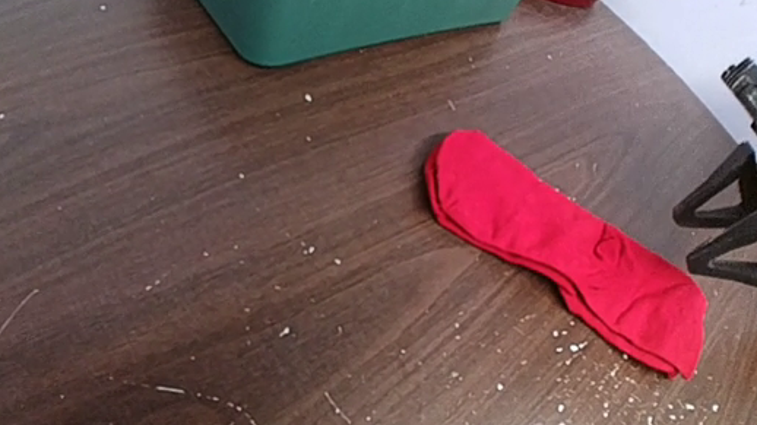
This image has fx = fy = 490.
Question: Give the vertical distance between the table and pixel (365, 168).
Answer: 0 mm.

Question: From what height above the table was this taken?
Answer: 223 mm.

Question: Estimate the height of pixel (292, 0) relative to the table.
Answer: 63 mm.

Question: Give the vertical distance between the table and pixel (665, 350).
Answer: 16 mm.

